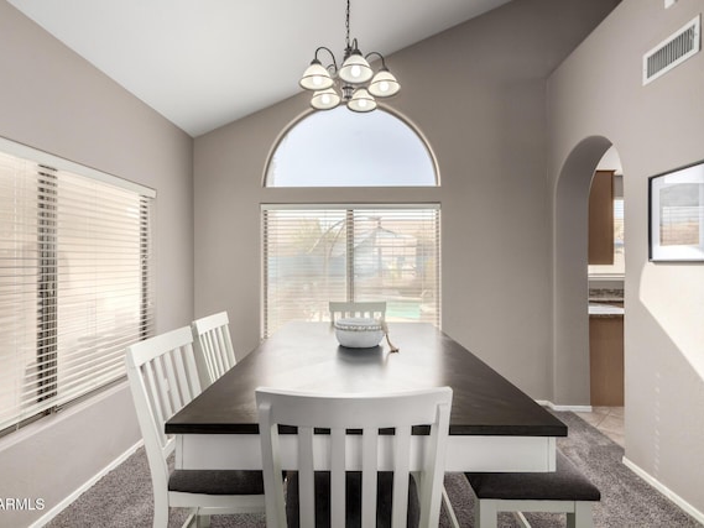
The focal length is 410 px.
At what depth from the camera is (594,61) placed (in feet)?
9.81

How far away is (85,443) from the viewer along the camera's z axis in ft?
7.65

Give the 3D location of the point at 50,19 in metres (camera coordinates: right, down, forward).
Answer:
(-1.44, -1.17, 1.98)

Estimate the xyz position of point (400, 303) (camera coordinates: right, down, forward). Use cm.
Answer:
(46, 37, 390)

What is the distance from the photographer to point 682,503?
2.14m

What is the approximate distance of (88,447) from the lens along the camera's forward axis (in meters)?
2.35

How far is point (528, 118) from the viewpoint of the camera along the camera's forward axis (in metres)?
3.75

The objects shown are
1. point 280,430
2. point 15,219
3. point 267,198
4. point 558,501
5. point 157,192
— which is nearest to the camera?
point 280,430

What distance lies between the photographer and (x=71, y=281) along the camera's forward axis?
2286 mm

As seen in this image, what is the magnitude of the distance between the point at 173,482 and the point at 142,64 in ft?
7.93

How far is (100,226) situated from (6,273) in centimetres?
77

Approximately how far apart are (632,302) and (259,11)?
295cm

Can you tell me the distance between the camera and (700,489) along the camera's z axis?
202 centimetres

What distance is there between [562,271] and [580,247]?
0.26 meters

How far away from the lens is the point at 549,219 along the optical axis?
12.1 ft

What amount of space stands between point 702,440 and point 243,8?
3390 millimetres

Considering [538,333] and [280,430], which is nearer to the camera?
[280,430]

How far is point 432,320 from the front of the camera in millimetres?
3882

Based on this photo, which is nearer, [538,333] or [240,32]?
[240,32]

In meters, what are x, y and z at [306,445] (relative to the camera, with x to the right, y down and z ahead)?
(-0.10, 0.42, 0.95)

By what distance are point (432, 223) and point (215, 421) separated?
9.98ft

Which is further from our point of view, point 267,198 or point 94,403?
point 267,198

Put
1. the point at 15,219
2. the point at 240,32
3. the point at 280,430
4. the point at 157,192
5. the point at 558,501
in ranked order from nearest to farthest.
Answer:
1. the point at 280,430
2. the point at 558,501
3. the point at 15,219
4. the point at 240,32
5. the point at 157,192
